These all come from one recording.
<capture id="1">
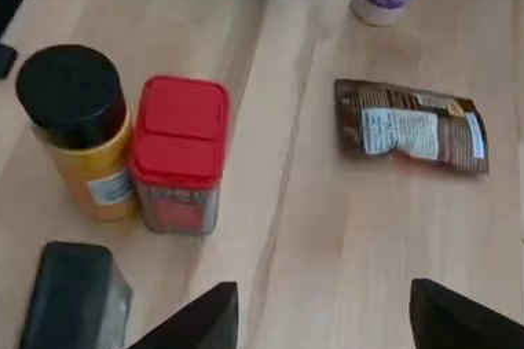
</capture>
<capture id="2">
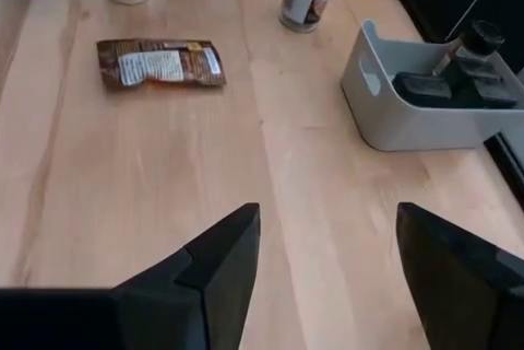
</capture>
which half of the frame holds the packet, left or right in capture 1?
Right
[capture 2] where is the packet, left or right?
Left
